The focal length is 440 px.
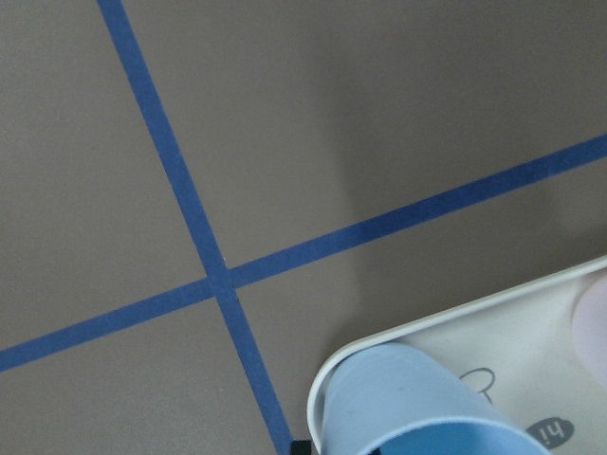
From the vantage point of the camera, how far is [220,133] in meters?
0.200

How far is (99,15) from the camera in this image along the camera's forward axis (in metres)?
0.195

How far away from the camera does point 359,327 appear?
0.210 m

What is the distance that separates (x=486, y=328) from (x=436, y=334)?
23 mm

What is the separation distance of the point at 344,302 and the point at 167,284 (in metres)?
0.084

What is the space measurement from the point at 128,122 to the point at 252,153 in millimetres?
58

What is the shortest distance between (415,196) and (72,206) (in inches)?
6.26

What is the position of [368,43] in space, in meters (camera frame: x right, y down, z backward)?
(0.029, -0.083, -0.195)

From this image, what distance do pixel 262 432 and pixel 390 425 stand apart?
10.6 cm

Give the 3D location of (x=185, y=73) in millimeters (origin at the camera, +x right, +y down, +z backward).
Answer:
(-53, -70, -197)

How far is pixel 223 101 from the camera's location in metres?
0.199

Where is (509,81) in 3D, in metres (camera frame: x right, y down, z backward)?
(0.091, -0.066, -0.196)

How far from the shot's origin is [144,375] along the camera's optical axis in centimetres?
21.4

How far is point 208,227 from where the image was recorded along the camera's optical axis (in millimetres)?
205

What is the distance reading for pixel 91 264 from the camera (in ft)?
0.683

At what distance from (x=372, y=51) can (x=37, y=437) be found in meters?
0.246

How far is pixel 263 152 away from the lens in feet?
0.660

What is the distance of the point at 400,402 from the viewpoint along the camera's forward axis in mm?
143
